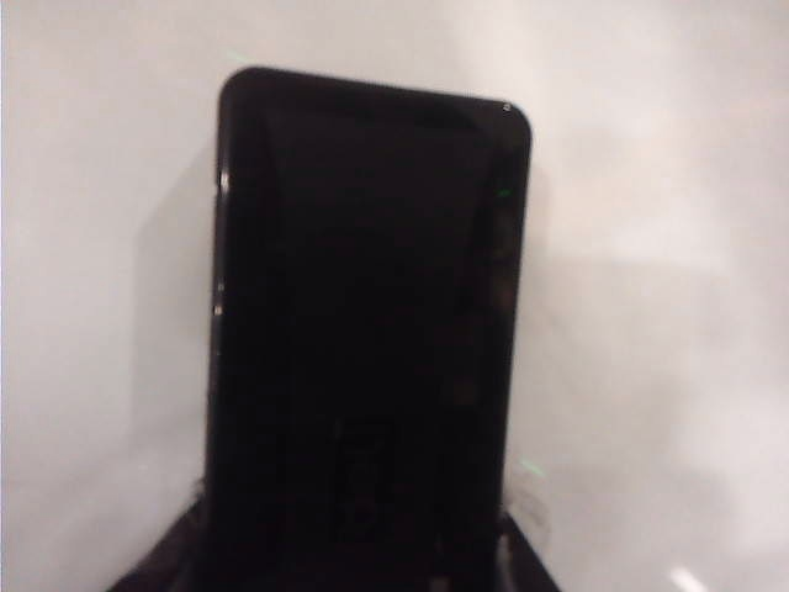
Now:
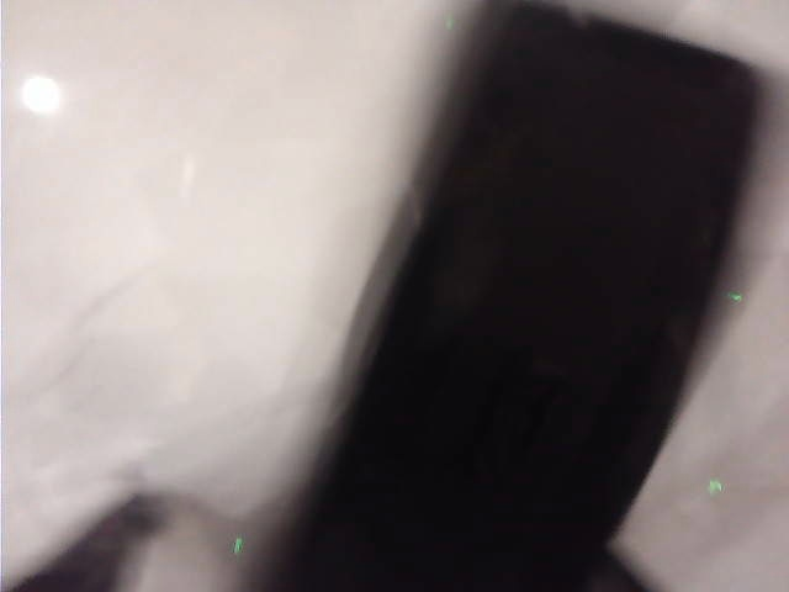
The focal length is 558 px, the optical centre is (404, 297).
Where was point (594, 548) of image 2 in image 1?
on the gripper
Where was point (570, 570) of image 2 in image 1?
on the gripper
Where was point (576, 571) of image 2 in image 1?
on the gripper
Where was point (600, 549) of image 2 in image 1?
on the gripper
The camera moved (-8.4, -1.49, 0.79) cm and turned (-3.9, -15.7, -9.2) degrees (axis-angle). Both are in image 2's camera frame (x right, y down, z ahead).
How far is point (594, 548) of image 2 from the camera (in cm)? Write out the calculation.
Match in image 1: it moves with the camera, so can't triangulate
Depth by eye: about 9.3 cm
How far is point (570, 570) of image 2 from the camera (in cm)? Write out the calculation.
Match in image 1: it moves with the camera, so can't triangulate
Depth by eye: about 9.2 cm
